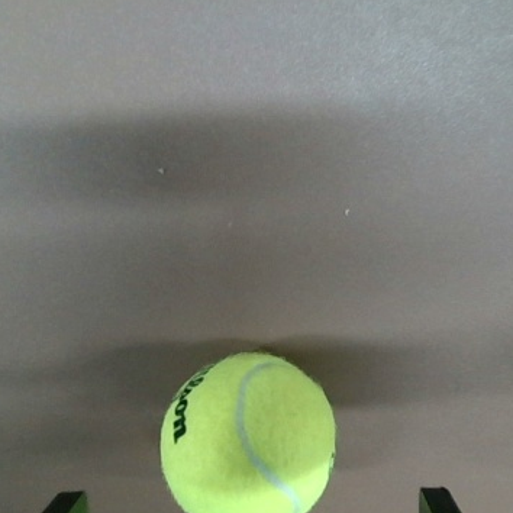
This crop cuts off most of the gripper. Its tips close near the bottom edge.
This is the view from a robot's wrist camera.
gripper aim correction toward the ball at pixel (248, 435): left by 0.3 cm, then up by 1.0 cm
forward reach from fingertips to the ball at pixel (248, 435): 2.6 cm
